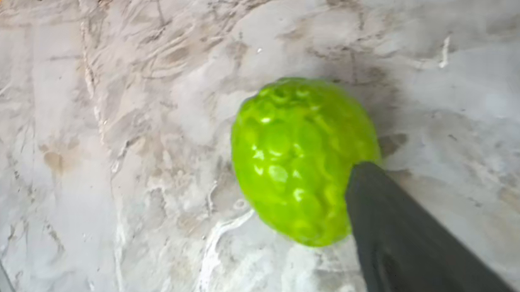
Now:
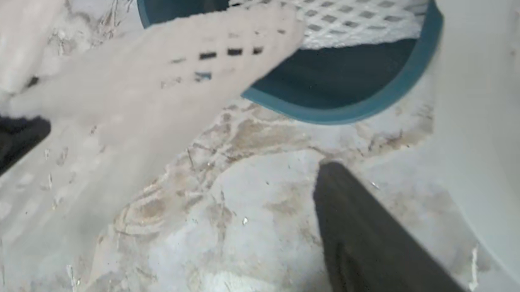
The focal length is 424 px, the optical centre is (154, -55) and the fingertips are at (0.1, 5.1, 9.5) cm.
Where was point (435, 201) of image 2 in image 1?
[419, 10]
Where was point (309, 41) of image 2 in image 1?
out of view
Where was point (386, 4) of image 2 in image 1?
out of view
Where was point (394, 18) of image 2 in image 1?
out of view
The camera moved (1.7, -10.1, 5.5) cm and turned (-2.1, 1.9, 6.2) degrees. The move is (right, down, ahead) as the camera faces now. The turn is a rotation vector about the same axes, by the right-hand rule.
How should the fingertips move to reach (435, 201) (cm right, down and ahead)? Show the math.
In image 1: (419, 10)
Lens distortion: small
Without the rotation = (419, 10) rotated by (2.1, -1.9, -6.2) degrees = (403, -34)
Disparity in y = -34 − 201 = -235 px
Pixels from centre = -34 − (-55) = 21 px
Depth = (focal length × move down − pixels from centre × move ahead) ÷ disparity = (424 × (-10.1) − 21 × 5.5) ÷ (-235) = (-4282.4 − 115.5) ÷ (-235) = -4397.9 ÷ (-235) = 18.7 cm
Right of the camera ≈ 12.4 cm
Down from the camera ≈ 10.6 cm
Offset = (right, down, depth) − fingertips = (12.4, 10.6, 18.7) − (0.1, 5.1, 9.5) = (12.3, 5.5, 9.2) cm
Between the fingers? no
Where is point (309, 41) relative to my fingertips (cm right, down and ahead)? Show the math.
In image 1: out of view, so can't triangulate
Estimated depth ≈ 21.2 cm
Right of the camera ≈ 7.8 cm
Down from the camera ≈ 4.5 cm
Offset = (right, down, depth) − fingertips = (7.8, 4.5, 21.2) − (0.1, 5.1, 9.5) = (7.7, -0.6, 11.7) cm
Between the fingers? no
